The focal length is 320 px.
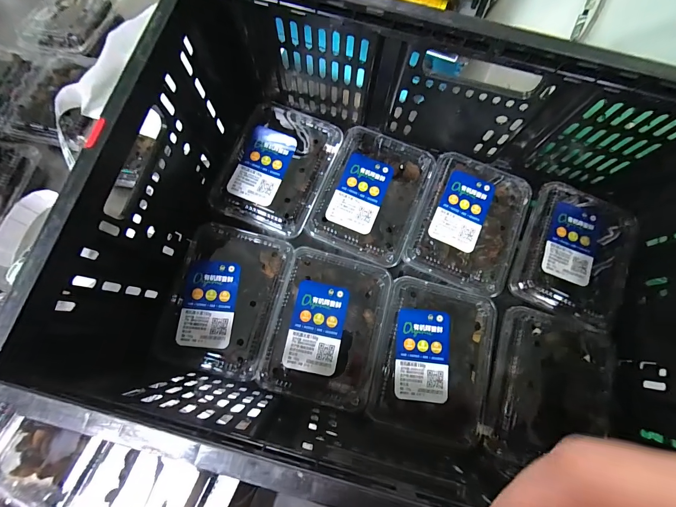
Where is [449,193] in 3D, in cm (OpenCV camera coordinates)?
(14.5, -7.8, 41.8)

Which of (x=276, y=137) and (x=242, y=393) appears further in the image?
(x=276, y=137)

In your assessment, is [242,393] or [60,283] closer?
[60,283]

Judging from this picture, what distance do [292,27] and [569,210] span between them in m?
0.40

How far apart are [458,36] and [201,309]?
15.10 inches

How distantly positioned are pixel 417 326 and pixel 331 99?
30.6cm

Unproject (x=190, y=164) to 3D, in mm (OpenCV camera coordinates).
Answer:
(-171, -103, 371)

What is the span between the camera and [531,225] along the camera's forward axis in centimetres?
43.3

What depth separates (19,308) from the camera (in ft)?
0.72

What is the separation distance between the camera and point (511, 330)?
0.39m

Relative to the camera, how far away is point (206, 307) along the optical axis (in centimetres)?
37.6

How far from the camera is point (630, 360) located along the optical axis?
392 mm

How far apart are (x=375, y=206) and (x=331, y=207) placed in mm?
56

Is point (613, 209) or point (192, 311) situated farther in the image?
point (613, 209)

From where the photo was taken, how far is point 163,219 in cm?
34.9

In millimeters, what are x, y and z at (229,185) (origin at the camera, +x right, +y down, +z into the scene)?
(-137, -86, 407)

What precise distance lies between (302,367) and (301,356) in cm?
1.2

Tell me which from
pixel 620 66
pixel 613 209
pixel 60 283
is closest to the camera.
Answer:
pixel 60 283

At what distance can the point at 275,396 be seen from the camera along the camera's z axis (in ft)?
1.18

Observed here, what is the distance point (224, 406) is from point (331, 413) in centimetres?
12.5

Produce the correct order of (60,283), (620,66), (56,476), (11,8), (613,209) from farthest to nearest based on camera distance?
(11,8), (613,209), (56,476), (620,66), (60,283)

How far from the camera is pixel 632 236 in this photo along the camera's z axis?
0.43 metres

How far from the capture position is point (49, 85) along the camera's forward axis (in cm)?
53.7
